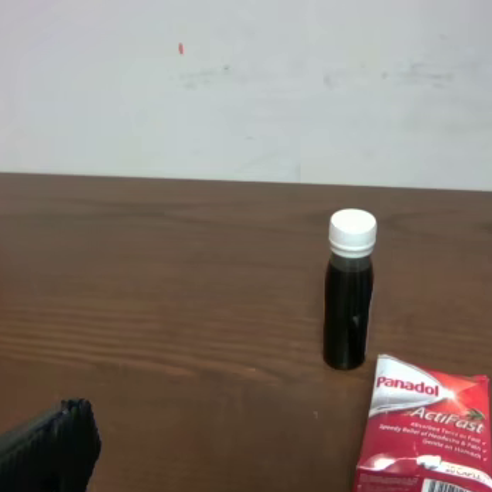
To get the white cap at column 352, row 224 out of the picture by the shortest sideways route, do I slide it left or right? right
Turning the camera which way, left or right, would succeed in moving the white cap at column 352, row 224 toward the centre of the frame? right
